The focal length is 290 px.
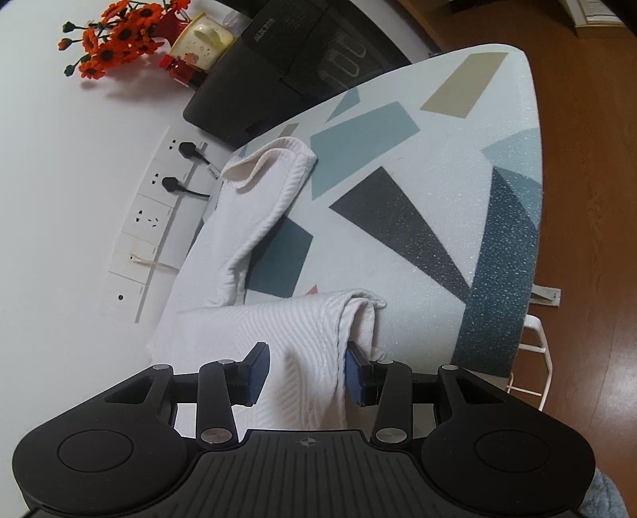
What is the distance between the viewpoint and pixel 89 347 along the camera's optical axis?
520 mm

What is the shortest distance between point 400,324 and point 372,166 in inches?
5.61

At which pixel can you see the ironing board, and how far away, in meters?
(438, 167), 0.188 meters

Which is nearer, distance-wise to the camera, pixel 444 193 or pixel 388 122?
pixel 444 193

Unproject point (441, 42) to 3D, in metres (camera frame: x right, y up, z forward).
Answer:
(0.637, 1.110, 0.969)

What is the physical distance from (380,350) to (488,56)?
0.26 meters

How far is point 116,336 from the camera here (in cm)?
55.6

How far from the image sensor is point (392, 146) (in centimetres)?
23.2

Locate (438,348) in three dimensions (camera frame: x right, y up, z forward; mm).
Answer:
(73, -39, 152)

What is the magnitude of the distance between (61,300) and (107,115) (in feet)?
1.34

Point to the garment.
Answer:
[311, 331]

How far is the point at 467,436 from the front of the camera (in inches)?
2.08

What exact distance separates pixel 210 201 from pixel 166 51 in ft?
1.35

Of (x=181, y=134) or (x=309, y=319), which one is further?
(x=181, y=134)

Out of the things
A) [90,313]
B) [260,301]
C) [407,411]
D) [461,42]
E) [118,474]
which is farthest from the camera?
[461,42]

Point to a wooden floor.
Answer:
(589,120)

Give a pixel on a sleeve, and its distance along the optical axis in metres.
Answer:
(259,207), 0.390 metres

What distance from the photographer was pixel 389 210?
0.701 feet

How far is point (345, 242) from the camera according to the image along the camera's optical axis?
24.1 cm

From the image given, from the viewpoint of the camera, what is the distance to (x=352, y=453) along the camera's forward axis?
5.2cm

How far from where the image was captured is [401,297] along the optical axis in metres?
0.18
